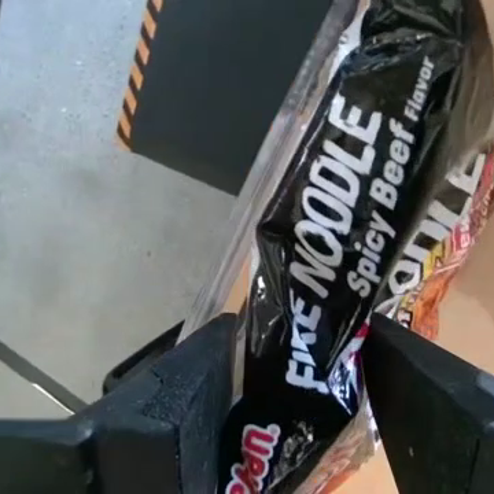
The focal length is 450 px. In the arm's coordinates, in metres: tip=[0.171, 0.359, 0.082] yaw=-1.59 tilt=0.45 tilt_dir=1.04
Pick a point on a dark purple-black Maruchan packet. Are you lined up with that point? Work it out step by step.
Dark purple-black Maruchan packet: at (375, 179)
Spot straight below the gripper: (296, 329)
Offset right in the image: about 0.021 m
Offset up in the image: about 0.035 m
Image right, in the arm's axes = (cos(yaw), sin(yaw)) = (cos(-1.59), sin(-1.59)) = (-0.019, -1.000)
Image up, in the arm's axes = (-sin(yaw), cos(yaw)) = (1.000, -0.019)
Move = offset right * image right + offset up * image up = 0.021 * (-0.019, -1.000) + 0.035 * (1.000, -0.019) = (0.035, -0.022) m
New position = tip + move = (0.171, 0.359) + (0.035, -0.022) = (0.206, 0.337) m
Distance to move = sqrt(0.035^2 + (-0.022)^2) = 0.041 m
Lined up (within 0.02 m)? 0.041 >= 0.02, so no
